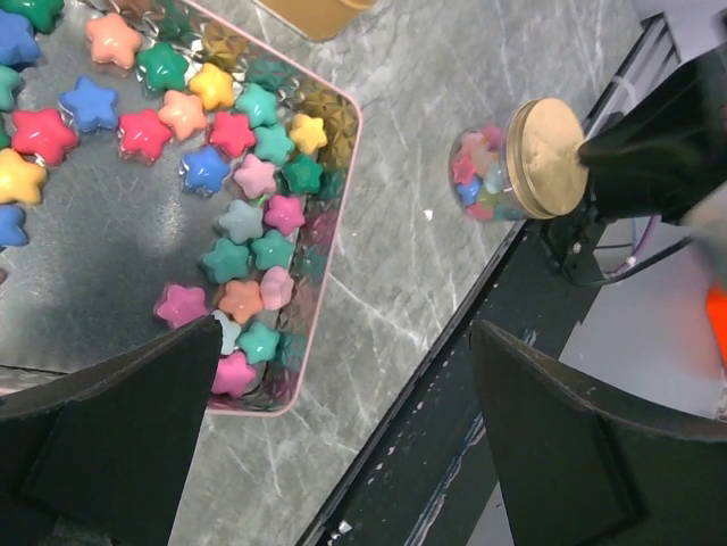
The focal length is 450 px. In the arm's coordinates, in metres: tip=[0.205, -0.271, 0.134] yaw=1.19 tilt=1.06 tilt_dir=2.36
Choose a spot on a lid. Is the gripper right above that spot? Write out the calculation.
Lid: at (549, 130)
Going straight down, the gripper lands at: (238, 316)
Gap right in the picture ≈ 0.196 m
Gap up in the picture ≈ 0.128 m
Picture right, in the arm's axes = (cos(yaw), sin(yaw)) = (cos(1.19), sin(1.19)) = (0.372, 0.928)
Picture up, in the arm's axes = (-sin(yaw), cos(yaw)) = (-0.928, 0.372)
Move = gap right × picture right + gap up × picture up = 0.196 × (0.372, 0.928) + 0.128 × (-0.928, 0.372) = (-0.046, 0.230) m
Target = tip + move = (0.205, -0.271) + (-0.046, 0.230) = (0.159, -0.041) m
Length of the move = √((-0.046)² + 0.230²) = 0.235 m
Lined up (within 0.02 m)? 0.235 ≥ 0.02, so no
